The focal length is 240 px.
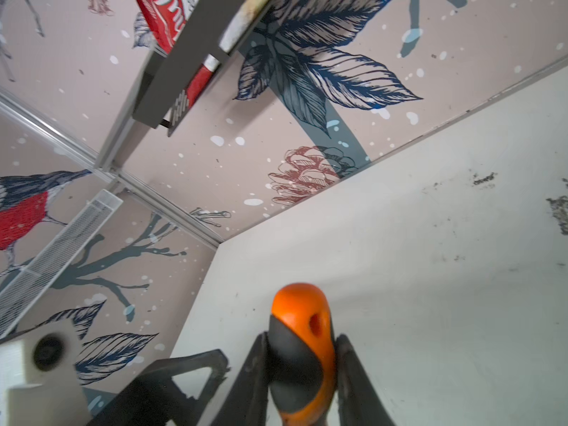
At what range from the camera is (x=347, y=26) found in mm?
386

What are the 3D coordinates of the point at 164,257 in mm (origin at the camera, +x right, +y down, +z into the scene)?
(-382, 134, 810)

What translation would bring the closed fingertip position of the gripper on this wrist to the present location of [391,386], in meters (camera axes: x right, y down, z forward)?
(0.112, 0.130, 0.162)

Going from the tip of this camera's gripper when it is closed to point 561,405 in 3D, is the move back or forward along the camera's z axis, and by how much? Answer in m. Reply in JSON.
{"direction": "forward", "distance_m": 0.072}

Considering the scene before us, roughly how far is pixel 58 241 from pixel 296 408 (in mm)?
733

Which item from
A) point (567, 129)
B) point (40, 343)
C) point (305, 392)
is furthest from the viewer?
point (567, 129)

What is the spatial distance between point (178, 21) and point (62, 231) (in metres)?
0.539

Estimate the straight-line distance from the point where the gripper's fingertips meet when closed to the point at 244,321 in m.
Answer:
0.463

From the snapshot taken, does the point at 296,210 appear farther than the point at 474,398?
Yes

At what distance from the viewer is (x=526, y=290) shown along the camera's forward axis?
214mm

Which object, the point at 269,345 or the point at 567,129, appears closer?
the point at 269,345

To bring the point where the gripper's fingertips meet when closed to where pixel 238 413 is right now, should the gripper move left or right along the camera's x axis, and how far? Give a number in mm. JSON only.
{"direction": "left", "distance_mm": 18}

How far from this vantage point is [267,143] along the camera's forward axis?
1.937 feet

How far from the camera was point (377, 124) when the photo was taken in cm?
48.2

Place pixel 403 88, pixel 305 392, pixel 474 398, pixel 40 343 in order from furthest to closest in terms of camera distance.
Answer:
pixel 403 88, pixel 474 398, pixel 40 343, pixel 305 392

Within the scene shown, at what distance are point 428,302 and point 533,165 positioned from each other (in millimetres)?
203

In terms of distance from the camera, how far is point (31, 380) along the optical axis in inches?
6.51

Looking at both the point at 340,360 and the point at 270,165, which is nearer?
the point at 340,360

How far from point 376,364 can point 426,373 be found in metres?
0.057

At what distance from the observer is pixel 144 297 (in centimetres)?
73.7

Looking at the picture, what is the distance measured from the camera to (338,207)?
50.3cm

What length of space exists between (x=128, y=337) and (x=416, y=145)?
0.837 metres

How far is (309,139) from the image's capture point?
0.551 m

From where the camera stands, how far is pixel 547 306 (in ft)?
0.650

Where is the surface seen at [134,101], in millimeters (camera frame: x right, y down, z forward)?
(-313, -221, 526)

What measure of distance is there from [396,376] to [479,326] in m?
0.100

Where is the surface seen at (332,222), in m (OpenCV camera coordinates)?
(0.103, 0.018, 0.489)
